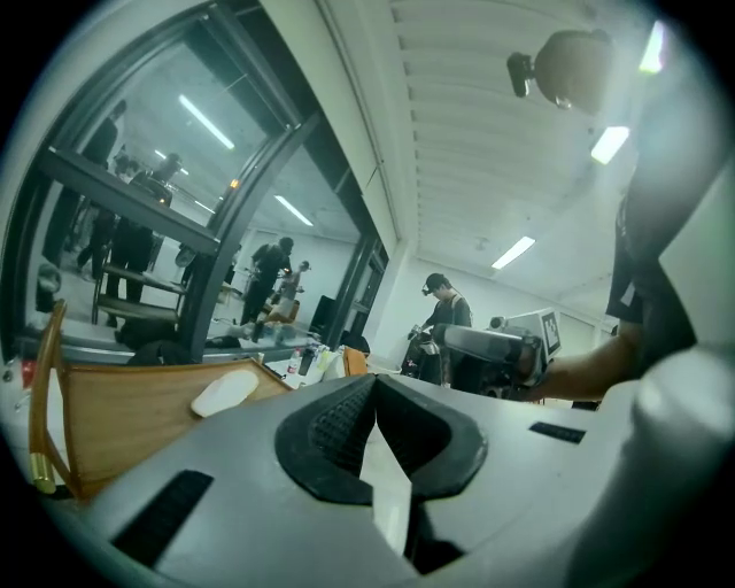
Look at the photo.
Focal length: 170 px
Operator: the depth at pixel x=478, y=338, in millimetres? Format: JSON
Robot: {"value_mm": 173}
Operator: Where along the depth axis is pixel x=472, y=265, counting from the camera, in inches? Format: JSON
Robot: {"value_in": 142.6}
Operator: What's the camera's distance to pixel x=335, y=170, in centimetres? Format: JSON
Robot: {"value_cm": 148.4}
